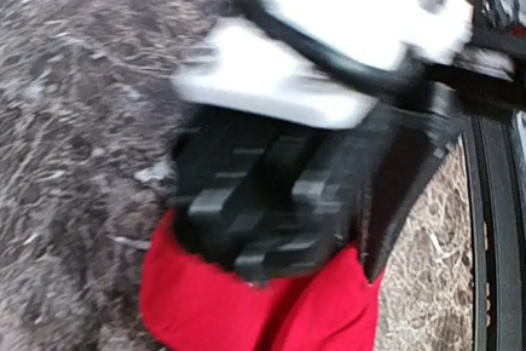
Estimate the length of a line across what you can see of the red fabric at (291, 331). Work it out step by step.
Physical size ≈ 8.6 cm
Opposite edges: (140, 304), (373, 346)
Size in the image = sqrt((373 - 140)^2 + (346 - 304)^2) = 237 px
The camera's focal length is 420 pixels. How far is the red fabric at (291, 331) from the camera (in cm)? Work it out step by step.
Distance from the camera = focal length * physical size / size in the image = 420 * 8.6 / 237 = 15.2 cm
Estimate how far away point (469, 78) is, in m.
0.103
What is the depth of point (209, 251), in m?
0.075
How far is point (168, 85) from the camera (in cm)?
20.2
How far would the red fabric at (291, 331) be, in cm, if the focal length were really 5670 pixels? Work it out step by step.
Distance from the camera = focal length * physical size / size in the image = 5670 * 8.6 / 237 = 205.7 cm
